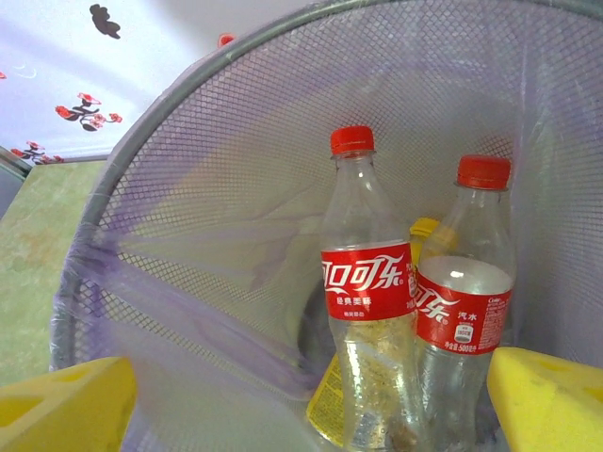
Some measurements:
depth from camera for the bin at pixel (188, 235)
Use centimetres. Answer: 23.1 centimetres
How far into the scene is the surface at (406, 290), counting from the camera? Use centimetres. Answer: 23.2 centimetres
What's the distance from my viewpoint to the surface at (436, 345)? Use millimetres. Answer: 244 millimetres
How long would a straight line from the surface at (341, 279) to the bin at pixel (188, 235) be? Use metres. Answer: 0.100 metres
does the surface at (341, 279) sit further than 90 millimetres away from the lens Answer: yes
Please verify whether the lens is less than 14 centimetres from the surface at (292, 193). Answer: no
